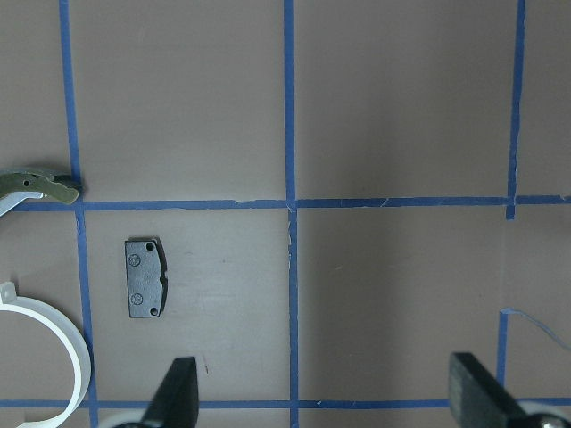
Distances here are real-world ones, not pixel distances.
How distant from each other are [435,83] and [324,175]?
15.3 cm

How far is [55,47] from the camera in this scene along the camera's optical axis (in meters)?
0.444

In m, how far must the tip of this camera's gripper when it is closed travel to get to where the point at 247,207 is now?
0.315

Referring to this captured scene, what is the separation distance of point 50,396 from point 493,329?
52.9cm

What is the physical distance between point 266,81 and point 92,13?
0.198 m

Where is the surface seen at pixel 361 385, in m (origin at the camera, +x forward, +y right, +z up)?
(0.487, 0.087, -0.200)

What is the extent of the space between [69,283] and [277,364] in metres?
0.258

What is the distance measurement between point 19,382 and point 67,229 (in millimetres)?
200

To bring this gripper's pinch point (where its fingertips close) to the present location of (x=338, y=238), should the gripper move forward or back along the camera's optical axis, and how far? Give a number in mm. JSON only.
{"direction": "forward", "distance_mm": 305}

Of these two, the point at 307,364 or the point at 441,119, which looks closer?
the point at 441,119

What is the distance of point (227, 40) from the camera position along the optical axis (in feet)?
1.445

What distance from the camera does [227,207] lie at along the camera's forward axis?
463 millimetres

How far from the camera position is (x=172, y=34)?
0.440 meters

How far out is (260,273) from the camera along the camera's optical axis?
472 millimetres

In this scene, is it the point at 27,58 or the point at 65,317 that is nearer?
the point at 27,58

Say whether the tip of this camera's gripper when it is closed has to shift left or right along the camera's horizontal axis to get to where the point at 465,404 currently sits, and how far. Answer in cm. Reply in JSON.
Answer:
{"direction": "right", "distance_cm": 4.4}

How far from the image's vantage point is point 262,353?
0.484 m

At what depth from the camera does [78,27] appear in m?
0.441

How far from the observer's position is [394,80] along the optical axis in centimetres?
44.3

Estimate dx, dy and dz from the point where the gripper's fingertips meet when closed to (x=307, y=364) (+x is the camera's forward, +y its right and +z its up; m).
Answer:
(0.324, 0.010, -0.117)

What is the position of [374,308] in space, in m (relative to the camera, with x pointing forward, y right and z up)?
(0.474, 0.099, -0.106)

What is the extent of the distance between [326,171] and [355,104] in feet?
0.257

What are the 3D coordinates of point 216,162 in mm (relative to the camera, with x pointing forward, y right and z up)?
(457, -79, 59)

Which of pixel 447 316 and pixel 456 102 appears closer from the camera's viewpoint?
pixel 456 102

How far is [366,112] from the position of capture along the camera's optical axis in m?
0.447
